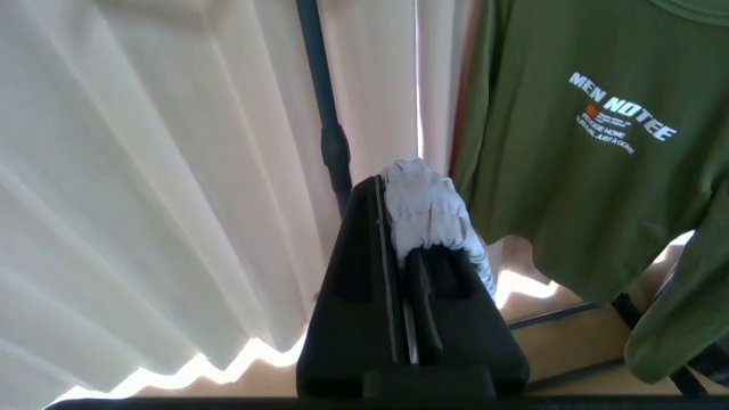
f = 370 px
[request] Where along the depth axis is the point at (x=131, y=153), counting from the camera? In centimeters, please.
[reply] around 63 centimeters
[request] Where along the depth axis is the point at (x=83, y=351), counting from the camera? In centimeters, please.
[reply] around 95 centimeters
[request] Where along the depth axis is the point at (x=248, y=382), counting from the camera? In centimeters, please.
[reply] around 114 centimeters
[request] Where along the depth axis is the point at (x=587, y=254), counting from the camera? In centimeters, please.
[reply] around 64 centimeters
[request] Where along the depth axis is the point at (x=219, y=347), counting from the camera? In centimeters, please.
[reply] around 111 centimeters
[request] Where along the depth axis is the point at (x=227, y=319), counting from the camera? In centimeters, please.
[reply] around 105 centimeters
